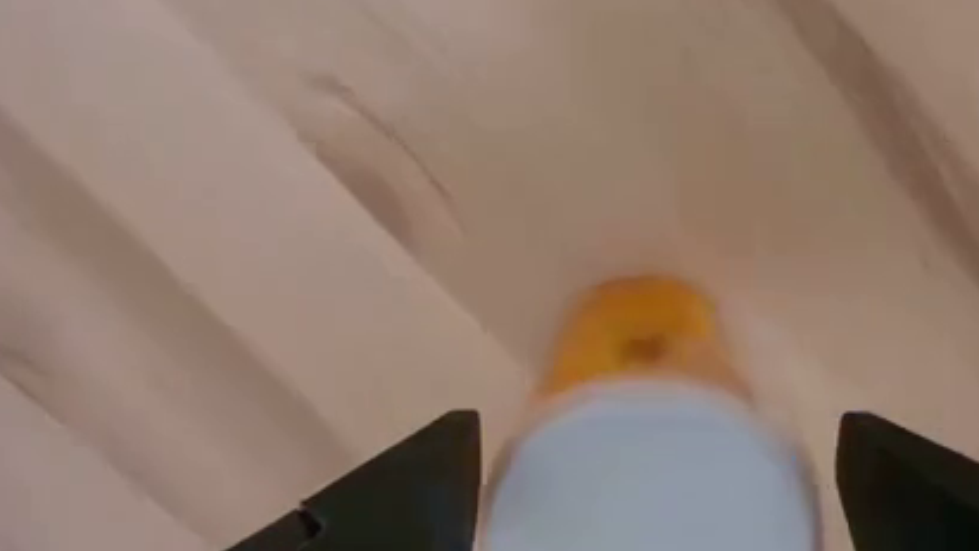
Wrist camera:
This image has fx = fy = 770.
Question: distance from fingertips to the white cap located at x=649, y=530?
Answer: 1.6 centimeters

